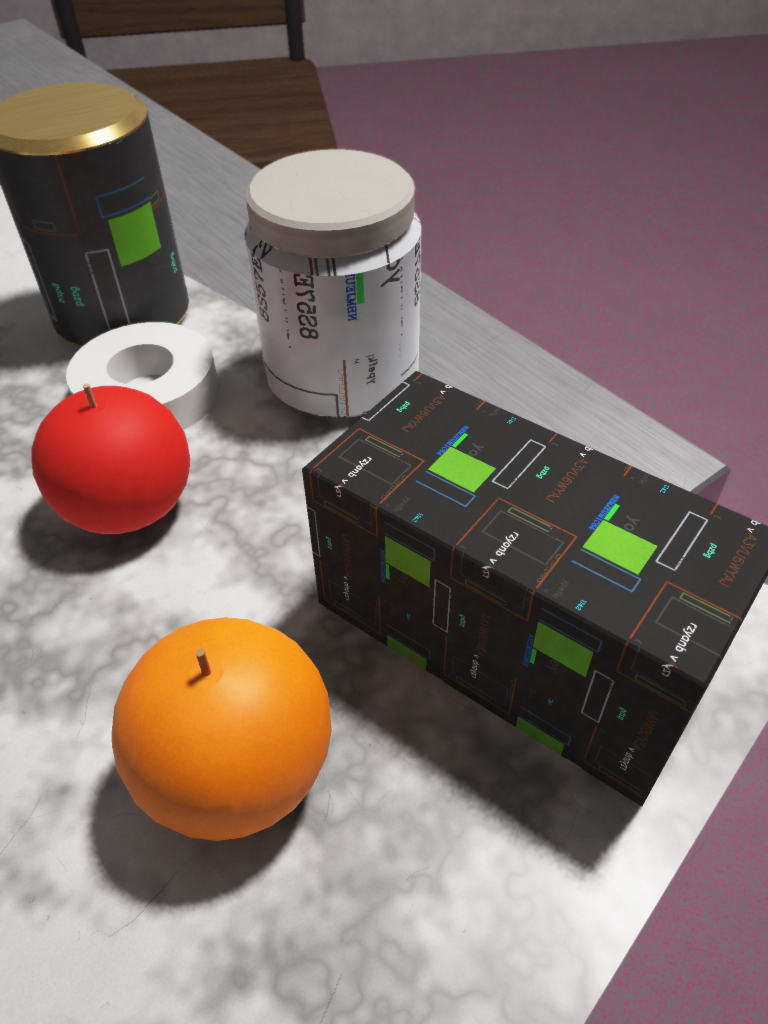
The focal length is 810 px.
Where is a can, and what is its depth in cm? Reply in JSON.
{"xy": [91, 208], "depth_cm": 36.8}
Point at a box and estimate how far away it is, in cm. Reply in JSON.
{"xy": [532, 573], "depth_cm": 22.8}
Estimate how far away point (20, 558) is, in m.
0.33
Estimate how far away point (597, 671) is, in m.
0.23
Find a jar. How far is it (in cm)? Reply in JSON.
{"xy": [335, 278], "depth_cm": 32.6}
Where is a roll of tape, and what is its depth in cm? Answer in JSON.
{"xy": [152, 357], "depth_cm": 40.5}
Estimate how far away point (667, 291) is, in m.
1.76
